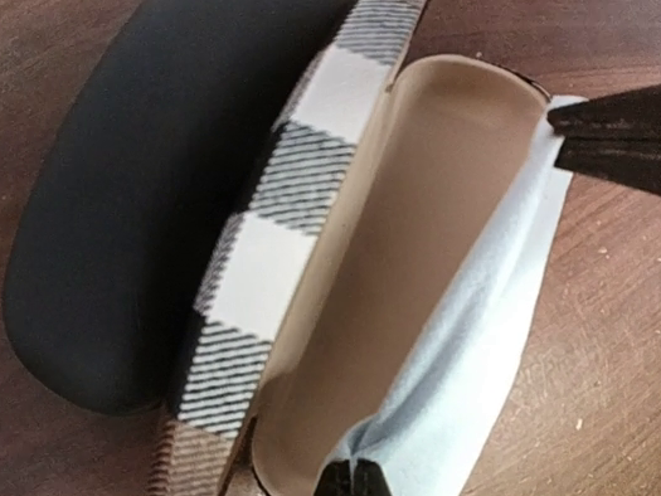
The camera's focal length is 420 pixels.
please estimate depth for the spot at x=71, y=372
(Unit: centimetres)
9.0 cm
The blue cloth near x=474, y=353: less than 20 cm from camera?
yes
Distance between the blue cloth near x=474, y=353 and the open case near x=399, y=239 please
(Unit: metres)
0.056 m
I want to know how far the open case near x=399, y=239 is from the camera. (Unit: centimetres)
14.2 cm
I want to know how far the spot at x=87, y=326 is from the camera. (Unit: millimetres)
90 mm
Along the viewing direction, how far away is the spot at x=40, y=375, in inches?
3.5 in
